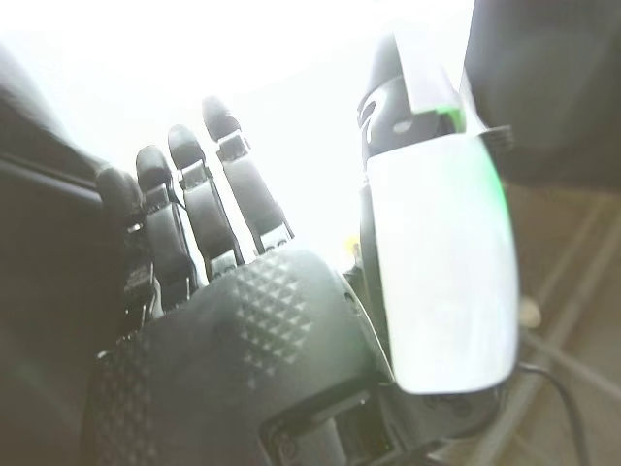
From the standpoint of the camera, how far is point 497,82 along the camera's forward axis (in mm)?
592
